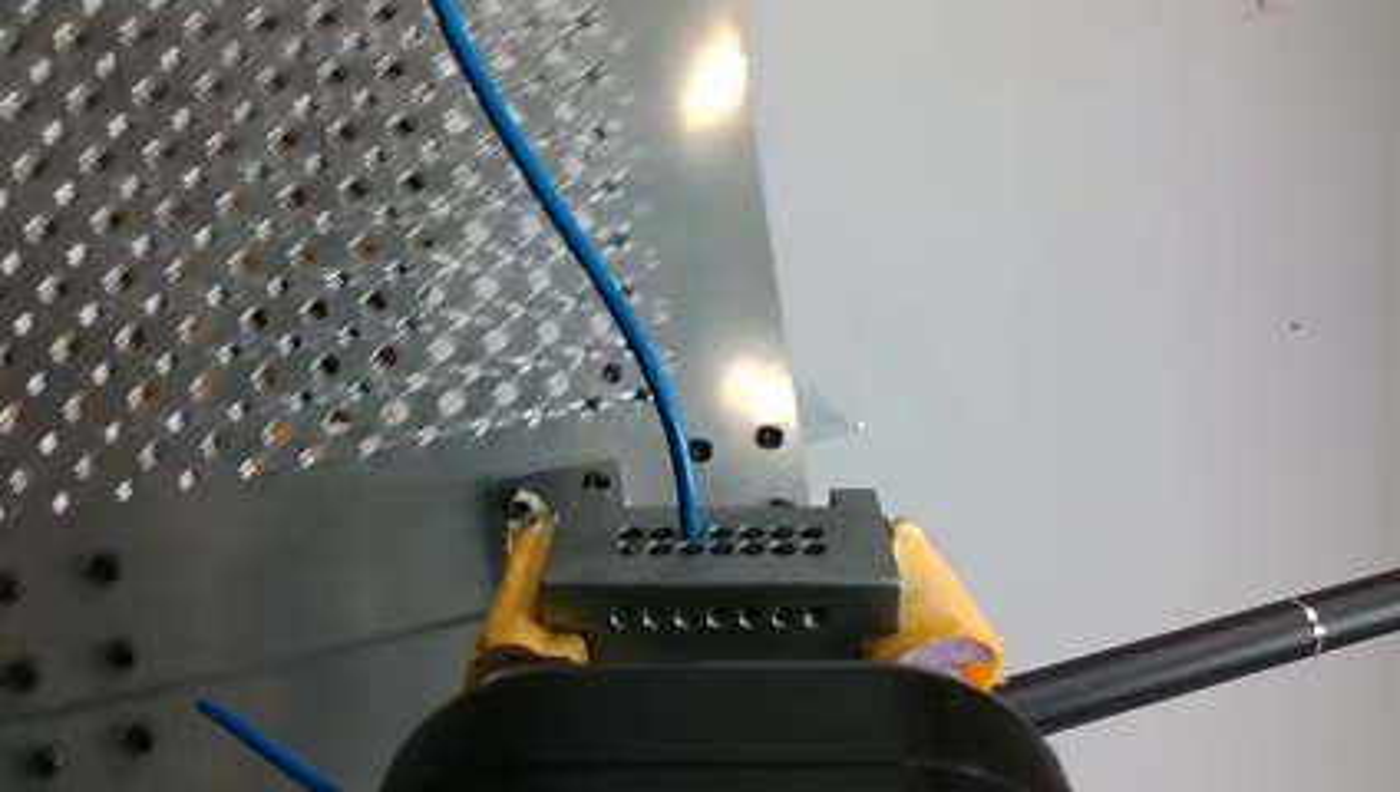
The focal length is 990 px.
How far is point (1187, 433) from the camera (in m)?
1.17
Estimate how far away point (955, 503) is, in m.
1.10
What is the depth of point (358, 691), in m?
0.36
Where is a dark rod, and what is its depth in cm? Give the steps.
Position in the image: (1226, 648)
Edge pixels: (1198, 626), (1214, 683)
Apparent span = √((1214 − 1198)² + (683 − 626)²) = 59 px
Real span ≈ 2.7 cm
Depth = focal length × real span ÷ apparent span = 990 × 2.7 ÷ 59 = 45.3 cm
